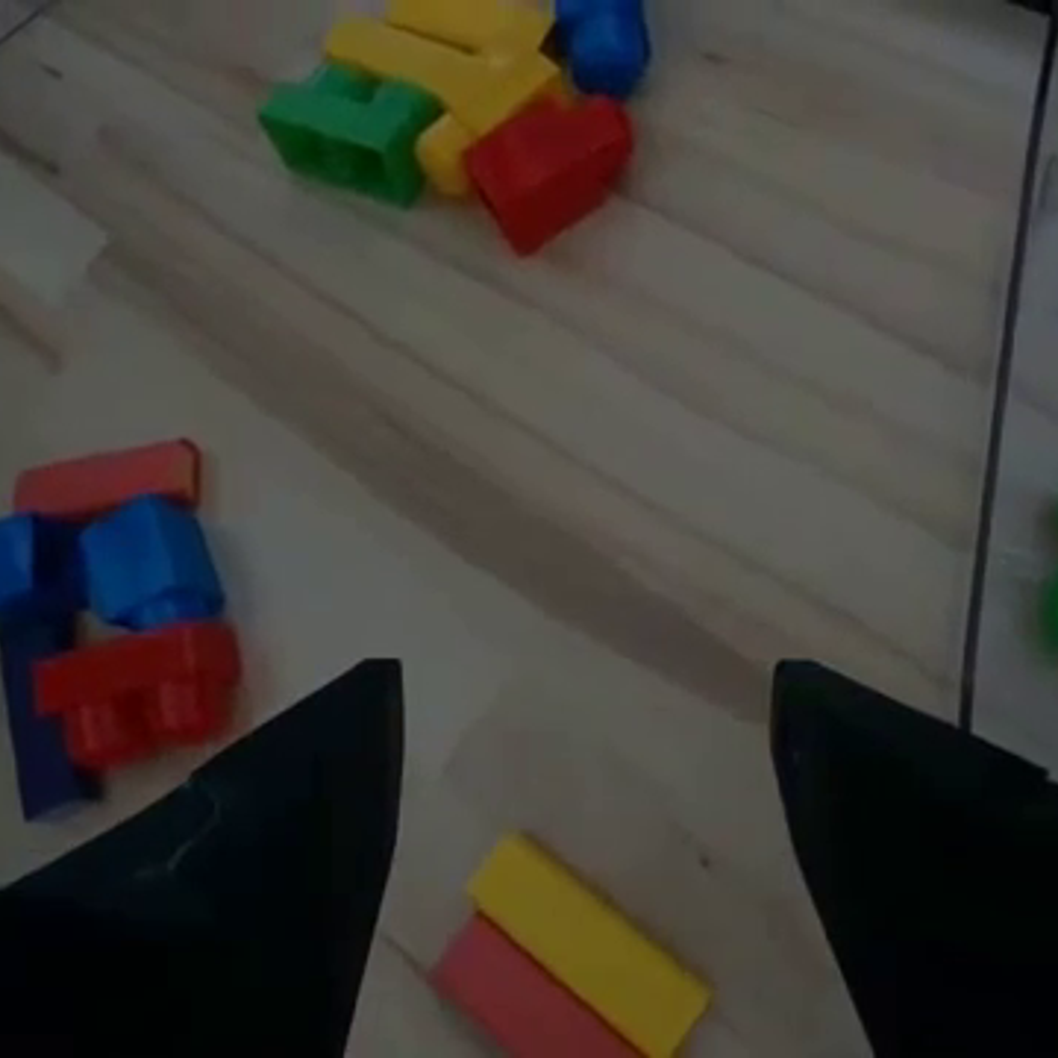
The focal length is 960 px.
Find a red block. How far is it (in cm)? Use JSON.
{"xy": [545, 166], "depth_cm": 33.6}
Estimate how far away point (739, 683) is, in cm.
30.1
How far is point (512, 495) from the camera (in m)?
0.34
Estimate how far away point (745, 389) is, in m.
0.33
